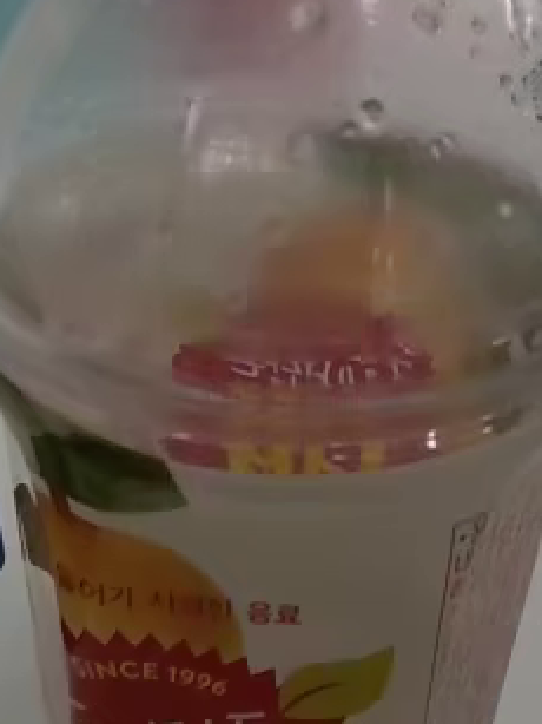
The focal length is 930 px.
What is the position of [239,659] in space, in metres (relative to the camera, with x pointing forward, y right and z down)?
(0.091, -0.003, 0.028)

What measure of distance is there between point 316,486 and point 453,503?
1.3 cm

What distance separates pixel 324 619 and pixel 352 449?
20 millimetres

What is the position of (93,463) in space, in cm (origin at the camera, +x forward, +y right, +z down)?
(7.9, -1.4, 0.8)

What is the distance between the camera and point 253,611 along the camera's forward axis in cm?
8.6

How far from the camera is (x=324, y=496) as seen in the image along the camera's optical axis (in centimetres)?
7.6

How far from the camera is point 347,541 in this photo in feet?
0.262

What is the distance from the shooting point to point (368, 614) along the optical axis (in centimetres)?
8.7

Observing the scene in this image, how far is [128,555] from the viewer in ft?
0.276

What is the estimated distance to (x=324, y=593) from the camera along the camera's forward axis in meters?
0.084

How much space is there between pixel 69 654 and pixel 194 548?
0.025 meters

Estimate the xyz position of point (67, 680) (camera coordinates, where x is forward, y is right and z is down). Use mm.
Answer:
(102, -21, 32)

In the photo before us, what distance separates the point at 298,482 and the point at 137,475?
13 mm

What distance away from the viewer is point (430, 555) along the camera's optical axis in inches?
3.30

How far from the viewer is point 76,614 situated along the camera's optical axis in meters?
0.093

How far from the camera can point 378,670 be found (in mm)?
92
